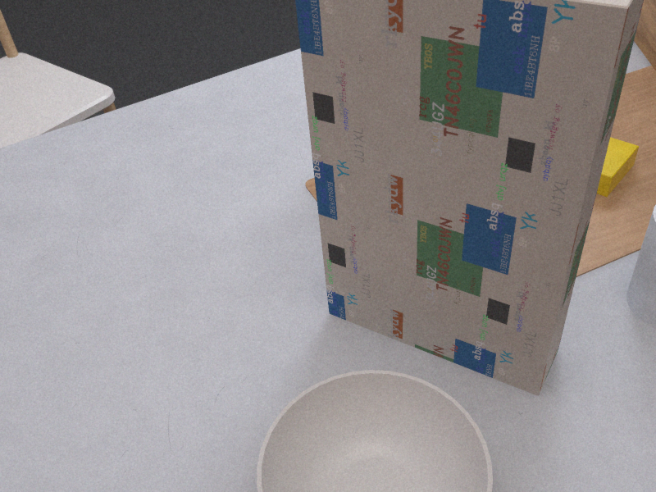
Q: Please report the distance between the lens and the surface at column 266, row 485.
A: That's 43.4 centimetres.
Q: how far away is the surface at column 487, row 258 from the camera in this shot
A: About 45.8 centimetres from the camera.
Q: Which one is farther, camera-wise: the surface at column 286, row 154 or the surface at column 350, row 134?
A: The surface at column 286, row 154 is the farther one.
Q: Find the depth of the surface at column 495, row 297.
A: 47.7 centimetres from the camera.
